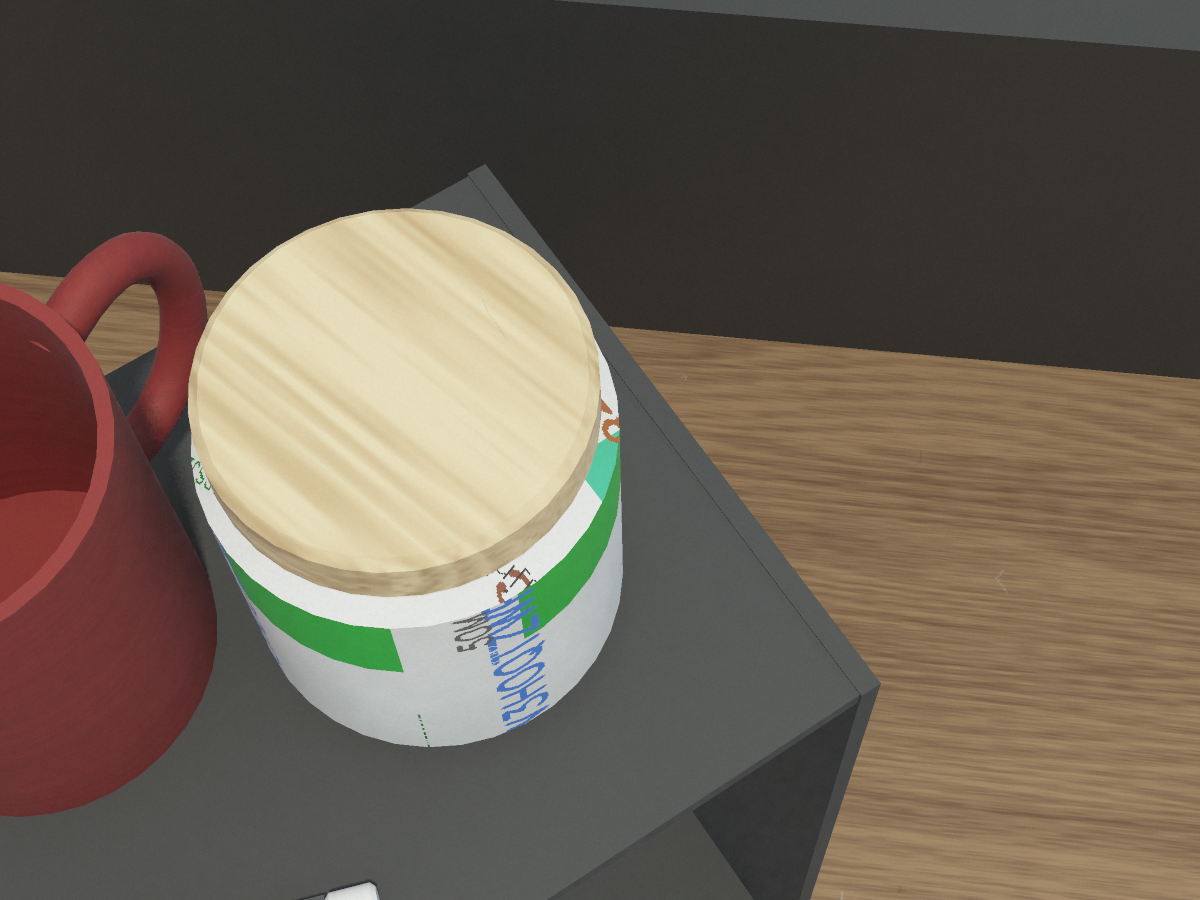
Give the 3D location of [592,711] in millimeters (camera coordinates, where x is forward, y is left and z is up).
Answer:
(417, 2, -56)

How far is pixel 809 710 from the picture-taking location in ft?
1.367

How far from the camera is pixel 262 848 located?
40.6 cm

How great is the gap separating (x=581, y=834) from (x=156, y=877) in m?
0.088

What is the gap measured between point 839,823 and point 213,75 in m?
0.325

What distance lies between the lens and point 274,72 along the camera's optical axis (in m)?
0.628

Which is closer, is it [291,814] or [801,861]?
[291,814]

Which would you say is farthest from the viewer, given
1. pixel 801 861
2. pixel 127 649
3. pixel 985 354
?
pixel 985 354

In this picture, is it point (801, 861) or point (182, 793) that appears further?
point (801, 861)

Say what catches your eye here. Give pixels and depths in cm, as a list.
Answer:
- mug (126,556): 35.7 cm

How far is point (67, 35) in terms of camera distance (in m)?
0.623

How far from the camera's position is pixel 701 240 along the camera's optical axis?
0.689 metres

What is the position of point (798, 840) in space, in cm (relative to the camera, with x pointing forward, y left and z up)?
(54.3, -5.5, -10.9)

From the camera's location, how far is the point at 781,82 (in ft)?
1.978

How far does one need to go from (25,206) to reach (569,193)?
20.8 centimetres

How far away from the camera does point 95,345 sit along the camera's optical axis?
2.467 feet

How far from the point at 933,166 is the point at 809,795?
0.229 metres

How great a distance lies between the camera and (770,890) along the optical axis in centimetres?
61.4
